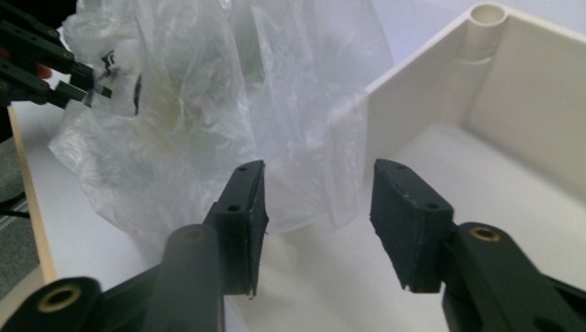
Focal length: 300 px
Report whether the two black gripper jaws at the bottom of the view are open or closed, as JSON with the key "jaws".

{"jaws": "open"}

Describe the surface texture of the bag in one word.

crinkled

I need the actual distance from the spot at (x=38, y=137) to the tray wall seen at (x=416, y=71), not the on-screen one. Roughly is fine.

The spot at (x=38, y=137) and the tray wall seen at (x=416, y=71) are 376 millimetres apart.

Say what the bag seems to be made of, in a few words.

thin, translucent plastic

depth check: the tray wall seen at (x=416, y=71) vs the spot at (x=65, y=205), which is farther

Between the spot at (x=65, y=205) and the tray wall seen at (x=416, y=71), the one that lies farther from the camera is the spot at (x=65, y=205).

